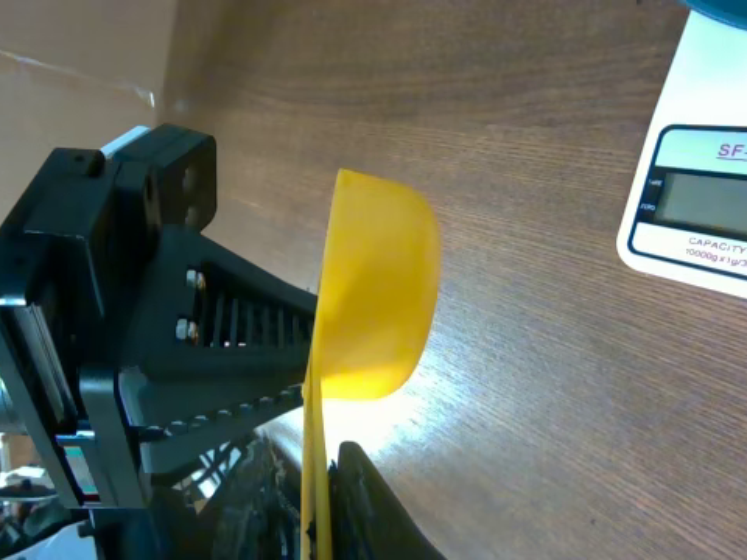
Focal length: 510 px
How far off are the gripper fingertips from the yellow scoop near column 380, row 279? -> 2.0 inches
Lateral shift needed to align the end effector with the white scale near column 715, row 224? -> 6.4 inches to the right
Tell me how much farther the gripper must advance to line up with the white scale near column 715, row 224. -> 4.8 inches
